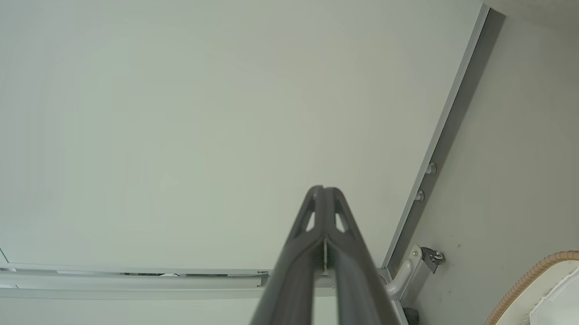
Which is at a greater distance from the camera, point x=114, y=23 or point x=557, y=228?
Point x=114, y=23
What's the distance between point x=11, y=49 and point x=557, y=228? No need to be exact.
105 centimetres
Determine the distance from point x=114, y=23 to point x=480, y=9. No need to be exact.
73 centimetres
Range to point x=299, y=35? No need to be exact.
58 centimetres
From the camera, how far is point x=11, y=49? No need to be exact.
57 centimetres
